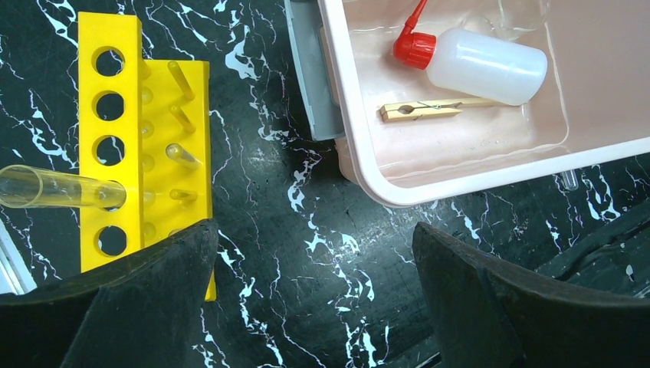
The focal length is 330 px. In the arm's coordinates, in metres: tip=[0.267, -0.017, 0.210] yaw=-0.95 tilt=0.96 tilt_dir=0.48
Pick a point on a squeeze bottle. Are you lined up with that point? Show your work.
Squeeze bottle: at (486, 67)
Where the gripper would land if lowered vertically: (279, 217)
Offset right in the image ≈ 0.197 m
Offset up in the image ≈ 0.148 m
Image right, in the arm's axes = (cos(yaw), sin(yaw)) = (cos(-0.95), sin(-0.95)) = (0.582, -0.813)
Image up, in the arm's axes = (-sin(yaw), cos(yaw)) = (0.813, 0.582)
Move = offset right × image right + offset up × image up = 0.197 × (0.582, -0.813) + 0.148 × (0.813, 0.582) = (0.235, -0.074) m
Target = tip + move = (0.267, -0.017) + (0.235, -0.074) = (0.502, -0.091) m
Length of the move = √(0.235² + (-0.074)²) = 0.246 m
Lined up (within 0.02 m)? 0.246 ≥ 0.02, so no
